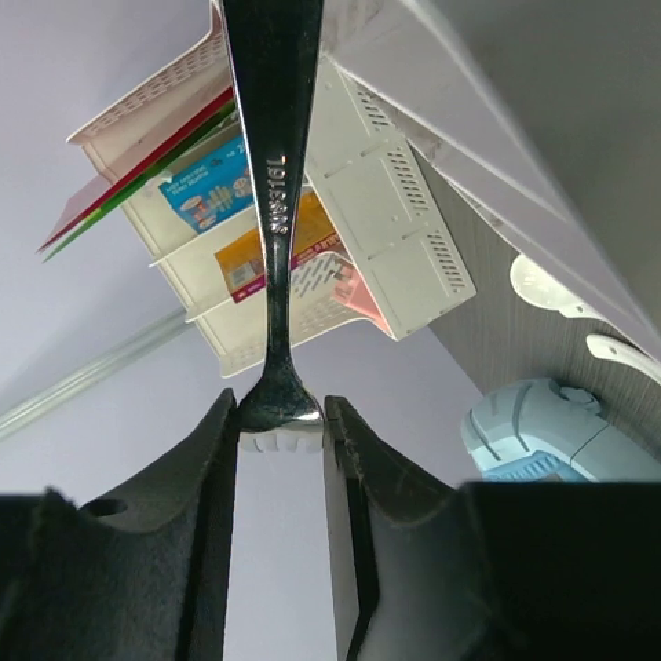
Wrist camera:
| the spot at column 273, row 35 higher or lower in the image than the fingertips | Higher. |
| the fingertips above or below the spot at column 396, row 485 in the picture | Above. |
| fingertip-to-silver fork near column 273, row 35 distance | 9.2cm. |
